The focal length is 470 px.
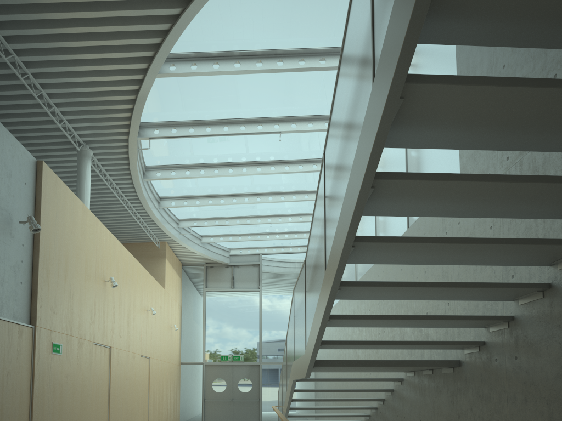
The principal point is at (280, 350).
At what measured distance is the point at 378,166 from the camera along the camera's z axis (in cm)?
801

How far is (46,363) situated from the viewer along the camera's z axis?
19.3 ft

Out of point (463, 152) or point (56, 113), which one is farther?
point (56, 113)

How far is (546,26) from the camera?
1702 mm

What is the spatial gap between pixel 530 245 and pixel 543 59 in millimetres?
1622

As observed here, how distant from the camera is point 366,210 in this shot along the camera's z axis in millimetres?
2641

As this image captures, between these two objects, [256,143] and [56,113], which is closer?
[56,113]

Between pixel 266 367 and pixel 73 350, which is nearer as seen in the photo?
pixel 73 350

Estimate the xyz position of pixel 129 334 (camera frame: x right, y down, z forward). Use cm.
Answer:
(-315, -32, 968)

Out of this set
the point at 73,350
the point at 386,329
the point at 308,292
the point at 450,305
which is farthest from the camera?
the point at 386,329

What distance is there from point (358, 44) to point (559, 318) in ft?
7.10

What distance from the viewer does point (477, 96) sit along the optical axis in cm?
186

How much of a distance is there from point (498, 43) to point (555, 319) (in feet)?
6.63

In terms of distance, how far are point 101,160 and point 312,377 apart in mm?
10206

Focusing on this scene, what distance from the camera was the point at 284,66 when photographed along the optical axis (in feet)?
21.4

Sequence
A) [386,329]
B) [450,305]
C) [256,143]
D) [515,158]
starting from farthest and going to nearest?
[256,143], [386,329], [450,305], [515,158]

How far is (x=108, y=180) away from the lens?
8.93 metres

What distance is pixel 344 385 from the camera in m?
10.9

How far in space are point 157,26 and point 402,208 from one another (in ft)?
14.2

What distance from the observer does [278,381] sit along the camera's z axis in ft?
53.8

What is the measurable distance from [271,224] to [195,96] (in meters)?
6.87

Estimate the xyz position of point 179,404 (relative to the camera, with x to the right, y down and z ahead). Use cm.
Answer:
(-348, 186, 1594)

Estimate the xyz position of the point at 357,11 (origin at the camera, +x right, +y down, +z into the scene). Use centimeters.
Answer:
(39, -173, 238)
